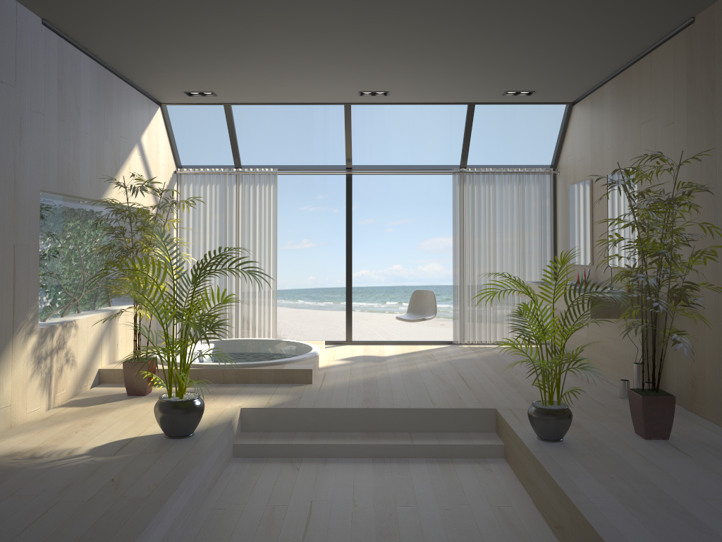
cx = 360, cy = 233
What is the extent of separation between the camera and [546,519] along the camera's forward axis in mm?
3217

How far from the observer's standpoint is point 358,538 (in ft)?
9.94

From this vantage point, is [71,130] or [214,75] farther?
[214,75]

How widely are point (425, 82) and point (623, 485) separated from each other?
4082 millimetres

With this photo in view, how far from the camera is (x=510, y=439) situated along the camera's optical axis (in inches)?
158

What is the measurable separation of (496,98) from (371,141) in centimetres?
1131

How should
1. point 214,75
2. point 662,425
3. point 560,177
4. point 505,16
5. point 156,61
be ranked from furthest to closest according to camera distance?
point 560,177, point 214,75, point 156,61, point 505,16, point 662,425

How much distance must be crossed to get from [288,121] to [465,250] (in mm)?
11251

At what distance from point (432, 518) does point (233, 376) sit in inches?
99.4

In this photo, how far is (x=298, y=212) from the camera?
57.8ft

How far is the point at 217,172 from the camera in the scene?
7413 mm

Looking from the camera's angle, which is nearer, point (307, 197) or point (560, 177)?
point (560, 177)

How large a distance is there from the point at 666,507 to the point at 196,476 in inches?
90.4

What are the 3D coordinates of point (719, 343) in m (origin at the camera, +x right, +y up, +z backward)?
(2.32, -0.71, -4.03)

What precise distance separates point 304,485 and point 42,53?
11.2 ft

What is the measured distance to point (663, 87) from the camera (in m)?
4.80

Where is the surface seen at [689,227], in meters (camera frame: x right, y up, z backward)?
(2.32, 0.04, -4.41)

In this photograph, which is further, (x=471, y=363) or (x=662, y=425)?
(x=471, y=363)

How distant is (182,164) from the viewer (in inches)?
647

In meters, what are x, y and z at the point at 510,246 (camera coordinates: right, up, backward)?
(1.77, -0.16, -7.42)

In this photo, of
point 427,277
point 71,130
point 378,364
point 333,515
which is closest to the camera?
point 333,515

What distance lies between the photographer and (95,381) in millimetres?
5247

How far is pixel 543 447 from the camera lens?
3.60 m
